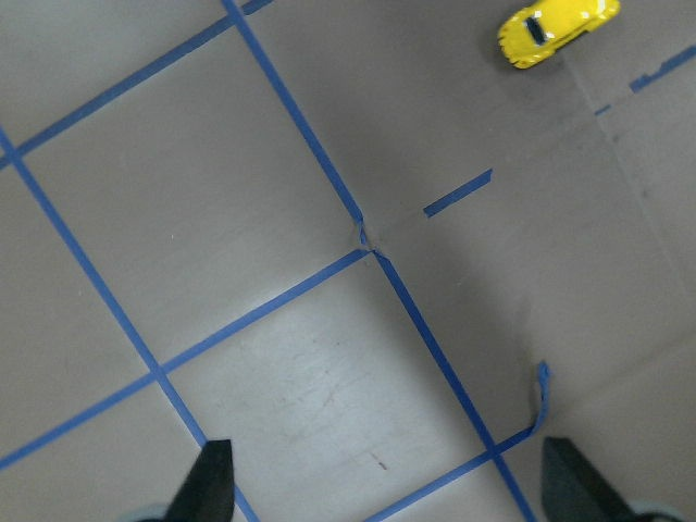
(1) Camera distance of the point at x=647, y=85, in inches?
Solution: 18.3 inches
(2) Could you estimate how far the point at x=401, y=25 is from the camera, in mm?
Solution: 452 millimetres
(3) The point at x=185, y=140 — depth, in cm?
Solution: 45.6 centimetres
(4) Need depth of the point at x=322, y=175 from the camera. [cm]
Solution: 46.4 centimetres
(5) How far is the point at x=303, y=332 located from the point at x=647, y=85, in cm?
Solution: 39.4 centimetres
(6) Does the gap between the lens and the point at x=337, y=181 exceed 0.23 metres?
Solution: Yes
